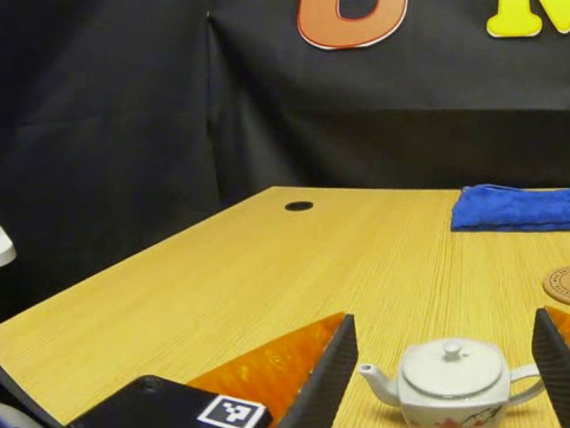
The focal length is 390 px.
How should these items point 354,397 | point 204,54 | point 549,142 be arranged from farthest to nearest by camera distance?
point 204,54, point 549,142, point 354,397

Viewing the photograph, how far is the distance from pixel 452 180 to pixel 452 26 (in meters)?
0.349

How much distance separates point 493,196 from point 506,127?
6.74 inches

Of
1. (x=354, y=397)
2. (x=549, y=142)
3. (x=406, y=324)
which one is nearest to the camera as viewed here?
(x=354, y=397)

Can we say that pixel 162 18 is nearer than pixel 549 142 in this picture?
No

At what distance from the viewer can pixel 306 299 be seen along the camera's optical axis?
37.7 cm

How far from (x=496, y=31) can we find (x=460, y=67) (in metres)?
0.110

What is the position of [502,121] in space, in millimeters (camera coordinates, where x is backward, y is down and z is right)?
(-575, -189, 384)

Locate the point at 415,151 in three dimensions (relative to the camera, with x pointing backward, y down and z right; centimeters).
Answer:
(-69.2, -13.7, 25.3)

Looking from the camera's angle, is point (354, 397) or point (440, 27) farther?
point (440, 27)

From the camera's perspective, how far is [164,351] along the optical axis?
307mm

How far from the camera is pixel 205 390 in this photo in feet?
0.310

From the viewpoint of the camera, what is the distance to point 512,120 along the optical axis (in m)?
0.563

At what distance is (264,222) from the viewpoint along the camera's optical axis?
2.048 ft

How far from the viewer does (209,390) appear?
0.102 meters

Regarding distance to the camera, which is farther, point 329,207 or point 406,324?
point 329,207

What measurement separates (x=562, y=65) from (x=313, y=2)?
1.894 ft

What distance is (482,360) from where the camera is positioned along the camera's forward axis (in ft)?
0.473

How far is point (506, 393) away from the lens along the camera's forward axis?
13.2cm

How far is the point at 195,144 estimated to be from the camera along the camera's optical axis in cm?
95.3

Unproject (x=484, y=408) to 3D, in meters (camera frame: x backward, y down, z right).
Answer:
(-0.132, 0.103, 0.075)

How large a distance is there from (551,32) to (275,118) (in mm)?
635

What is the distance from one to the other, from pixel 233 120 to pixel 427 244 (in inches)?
26.13
